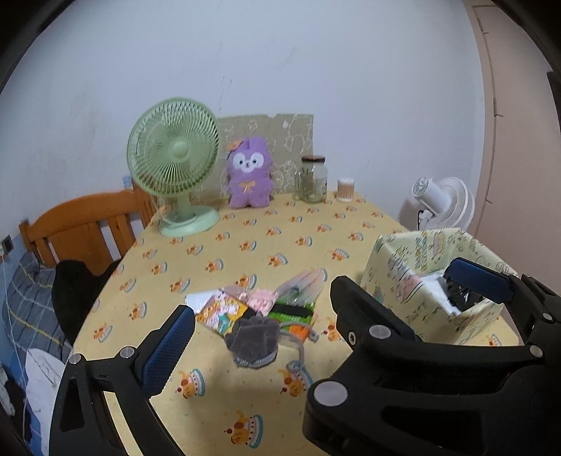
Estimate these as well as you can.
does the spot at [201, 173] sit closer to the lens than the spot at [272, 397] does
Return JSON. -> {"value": false}
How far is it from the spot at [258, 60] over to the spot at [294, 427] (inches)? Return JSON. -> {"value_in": 33.0}
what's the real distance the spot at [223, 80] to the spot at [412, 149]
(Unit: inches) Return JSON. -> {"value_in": 30.5}
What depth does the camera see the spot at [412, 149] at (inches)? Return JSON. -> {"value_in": 28.9}
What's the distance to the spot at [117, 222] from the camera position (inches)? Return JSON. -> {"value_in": 24.9}
